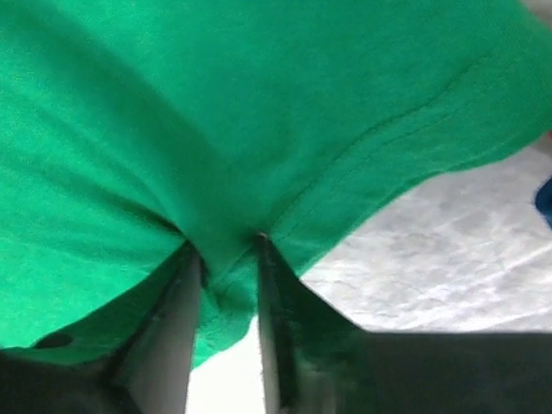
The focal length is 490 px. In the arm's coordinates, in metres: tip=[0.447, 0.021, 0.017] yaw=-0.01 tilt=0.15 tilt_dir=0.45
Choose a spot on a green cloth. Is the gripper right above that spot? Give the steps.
Green cloth: at (89, 82)
Going straight down, the gripper lands at: (226, 245)
Gap right in the image ≈ -0.028 m
Gap up in the image ≈ 0.061 m
Image right, in the arm's axes = (cos(yaw), sin(yaw)) = (cos(-0.01), sin(-0.01)) = (1.000, -0.010)
Image up, in the arm's axes = (-sin(yaw), cos(yaw)) = (0.010, 1.000)
Move = gap right × image right + gap up × image up = -0.028 × (1.000, -0.010) + 0.061 × (0.010, 1.000) = (-0.027, 0.061) m
Goal = tip + move = (0.447, 0.021) + (-0.027, 0.061) = (0.420, 0.082) m
Length of the move = √((-0.027)² + 0.061²) = 0.067 m
Lined up (within 0.02 m)? 0.067 ≥ 0.02, so no
